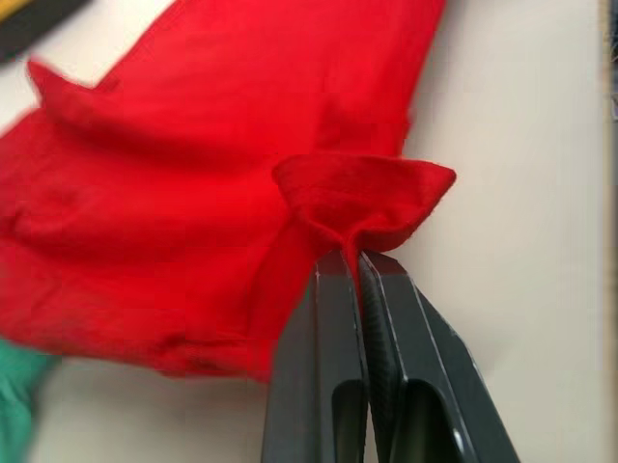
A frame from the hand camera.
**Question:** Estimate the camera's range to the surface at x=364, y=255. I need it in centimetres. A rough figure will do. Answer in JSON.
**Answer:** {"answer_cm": 9}

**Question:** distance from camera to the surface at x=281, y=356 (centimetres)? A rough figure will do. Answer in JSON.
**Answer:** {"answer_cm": 6}

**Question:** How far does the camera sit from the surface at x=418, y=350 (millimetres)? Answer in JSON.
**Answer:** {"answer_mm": 61}

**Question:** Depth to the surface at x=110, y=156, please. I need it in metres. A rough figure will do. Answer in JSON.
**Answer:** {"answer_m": 0.21}

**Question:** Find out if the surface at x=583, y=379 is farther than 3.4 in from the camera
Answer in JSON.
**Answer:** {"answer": true}

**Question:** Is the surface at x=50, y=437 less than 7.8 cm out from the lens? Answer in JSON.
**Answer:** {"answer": false}

